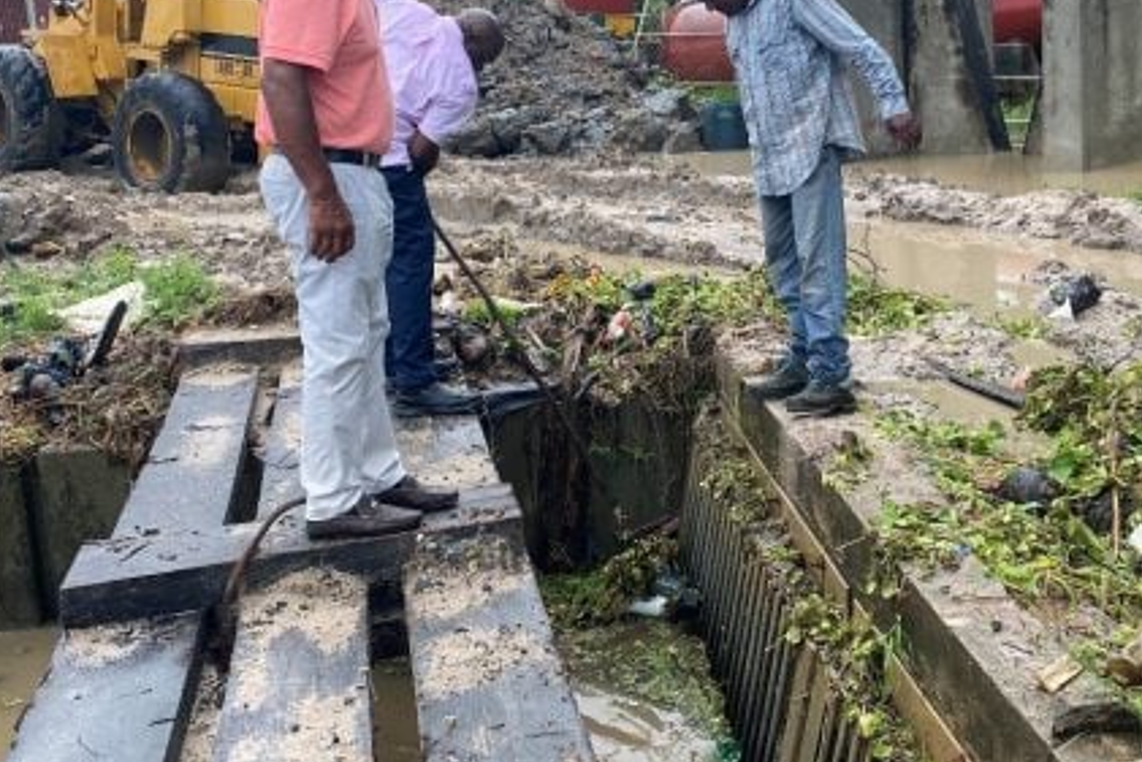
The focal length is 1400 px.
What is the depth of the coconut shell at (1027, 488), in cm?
401.6
